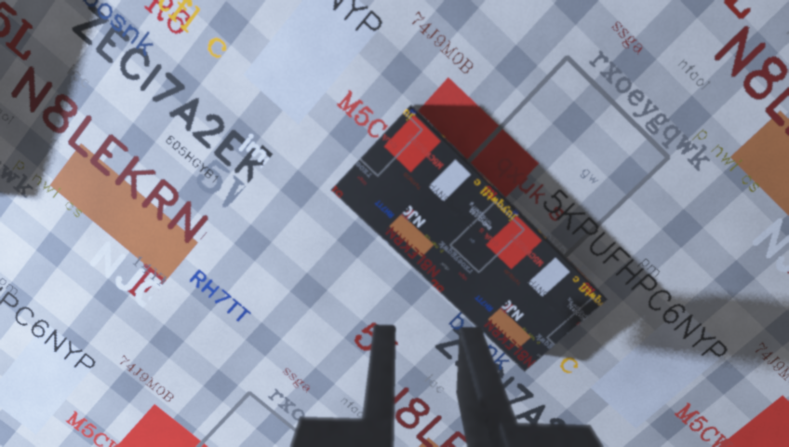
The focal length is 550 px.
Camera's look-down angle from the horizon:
77 deg
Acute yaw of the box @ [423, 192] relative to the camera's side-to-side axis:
44 deg
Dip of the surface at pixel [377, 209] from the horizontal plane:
0 deg
